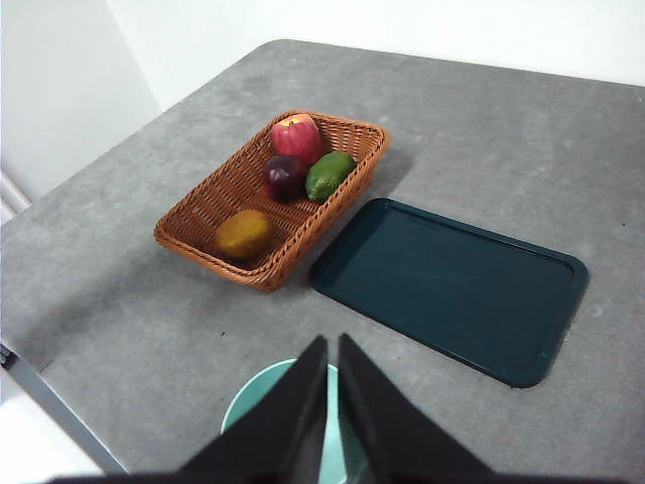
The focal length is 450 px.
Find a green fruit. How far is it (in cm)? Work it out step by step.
Pixel: (329, 174)
Edges: (307, 194), (348, 154)
Apparent size = √((348 − 307)² + (194 − 154)²) = 57 px
Actual size ≈ 7.5 cm
Distance = focal length × actual size / apparent size = 450 × 7.5 / 57 = 59.2 cm
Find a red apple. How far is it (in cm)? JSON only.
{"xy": [297, 136], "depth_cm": 61.6}
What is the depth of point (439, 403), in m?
0.410
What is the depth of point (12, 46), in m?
1.210
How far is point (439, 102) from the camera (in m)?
0.733
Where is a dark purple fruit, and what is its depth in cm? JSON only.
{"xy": [285, 176], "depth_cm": 58.2}
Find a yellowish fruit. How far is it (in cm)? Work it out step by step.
Pixel: (243, 234)
Edges: (220, 252), (269, 219)
Apparent size = √((269 − 220)² + (252 − 219)²) = 59 px
Actual size ≈ 7.1 cm
Distance = focal length × actual size / apparent size = 450 × 7.1 / 59 = 54.2 cm
